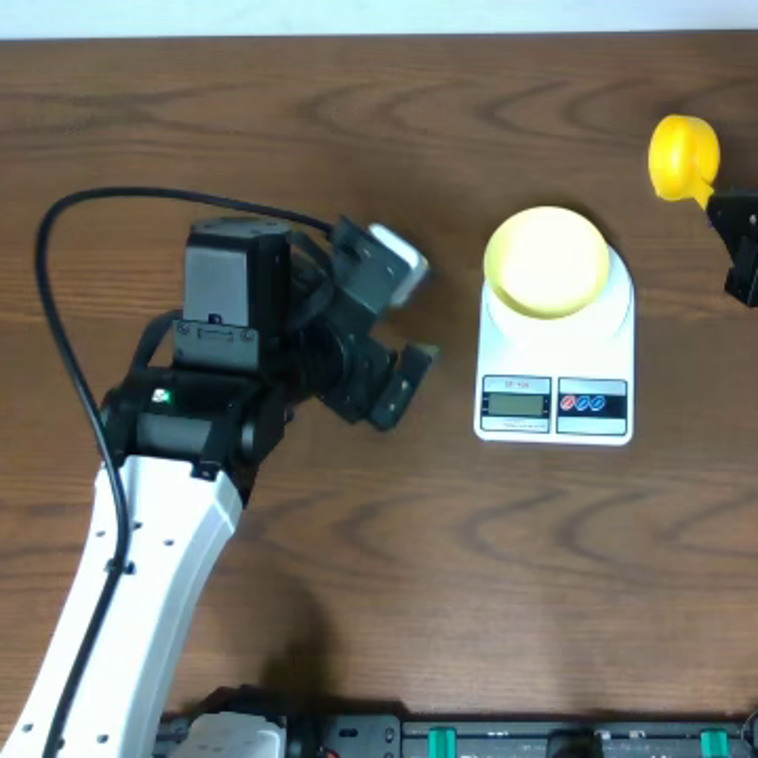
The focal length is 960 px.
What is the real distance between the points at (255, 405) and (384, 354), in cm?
14.1
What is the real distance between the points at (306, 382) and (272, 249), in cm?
9.8
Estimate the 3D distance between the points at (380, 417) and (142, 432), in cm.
21.8
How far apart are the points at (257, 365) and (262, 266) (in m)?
0.057
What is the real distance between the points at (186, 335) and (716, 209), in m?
0.393
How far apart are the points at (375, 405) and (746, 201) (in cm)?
29.9
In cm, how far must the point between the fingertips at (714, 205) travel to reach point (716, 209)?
1.0
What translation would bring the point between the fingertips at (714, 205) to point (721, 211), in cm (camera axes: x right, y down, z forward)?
0.2, 0.7, -1.3
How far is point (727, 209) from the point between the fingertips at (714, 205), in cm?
2.2
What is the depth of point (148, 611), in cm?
44.8
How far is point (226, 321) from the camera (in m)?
0.542
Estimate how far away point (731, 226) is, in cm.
70.7
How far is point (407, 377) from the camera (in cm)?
67.5
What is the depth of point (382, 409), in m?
0.686
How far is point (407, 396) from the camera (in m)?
0.674
